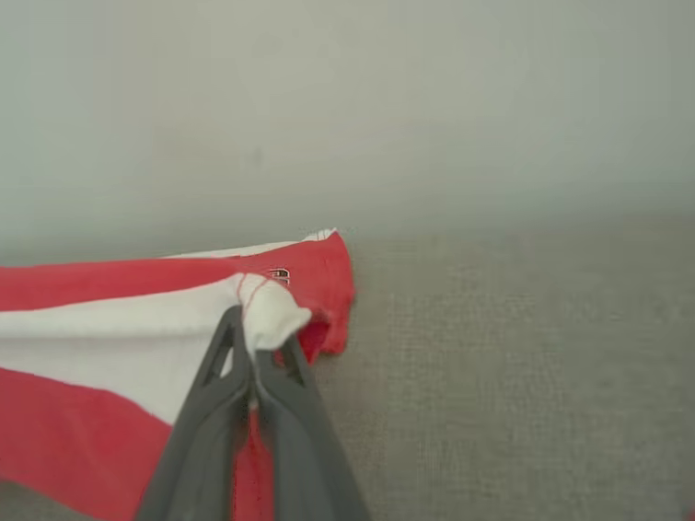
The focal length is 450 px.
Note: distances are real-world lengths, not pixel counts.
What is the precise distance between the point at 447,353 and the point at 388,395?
0.041m

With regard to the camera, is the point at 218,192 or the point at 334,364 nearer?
the point at 334,364

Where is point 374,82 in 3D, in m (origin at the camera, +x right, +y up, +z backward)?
(0.020, 0.148, -0.402)

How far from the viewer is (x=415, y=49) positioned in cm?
38.4

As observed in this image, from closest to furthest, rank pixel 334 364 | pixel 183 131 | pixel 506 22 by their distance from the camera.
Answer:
pixel 334 364, pixel 506 22, pixel 183 131

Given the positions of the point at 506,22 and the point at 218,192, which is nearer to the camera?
the point at 506,22

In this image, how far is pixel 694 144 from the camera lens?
0.420 meters

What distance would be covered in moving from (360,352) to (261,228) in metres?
0.285

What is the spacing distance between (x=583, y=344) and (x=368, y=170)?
0.265 m

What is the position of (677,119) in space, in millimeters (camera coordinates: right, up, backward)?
(260, 111, -409)

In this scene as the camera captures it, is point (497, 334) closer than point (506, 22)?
Yes

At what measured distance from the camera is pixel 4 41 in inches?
15.28

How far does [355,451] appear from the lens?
0.692 feet

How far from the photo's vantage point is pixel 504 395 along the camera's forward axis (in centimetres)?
22.8

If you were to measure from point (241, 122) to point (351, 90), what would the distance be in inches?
4.15

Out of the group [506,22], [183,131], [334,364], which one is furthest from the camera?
[183,131]

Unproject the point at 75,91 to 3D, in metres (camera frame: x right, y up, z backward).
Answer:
(-0.264, 0.167, -0.417)

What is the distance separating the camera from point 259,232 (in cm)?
51.3

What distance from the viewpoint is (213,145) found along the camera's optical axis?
44.7 centimetres

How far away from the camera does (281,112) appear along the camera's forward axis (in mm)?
423

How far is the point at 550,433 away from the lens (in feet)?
0.690

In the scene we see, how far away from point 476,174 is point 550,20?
12.9 centimetres

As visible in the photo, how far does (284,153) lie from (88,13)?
20.6 cm
